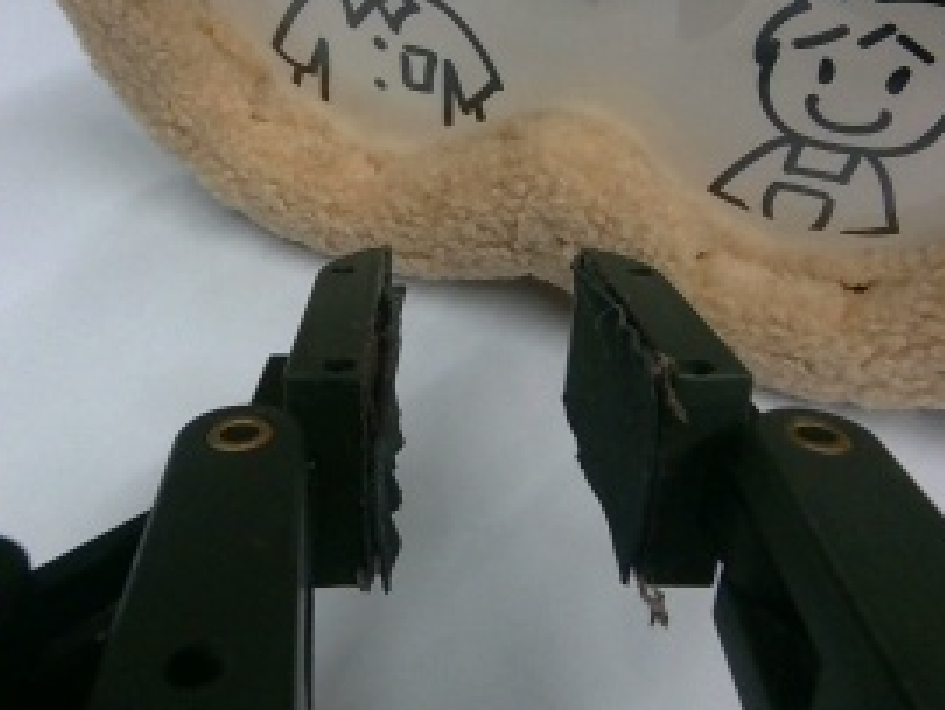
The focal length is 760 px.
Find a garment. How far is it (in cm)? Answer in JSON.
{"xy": [369, 36], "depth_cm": 14.0}
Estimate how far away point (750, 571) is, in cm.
6.4
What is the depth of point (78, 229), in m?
0.19
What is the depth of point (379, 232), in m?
0.16
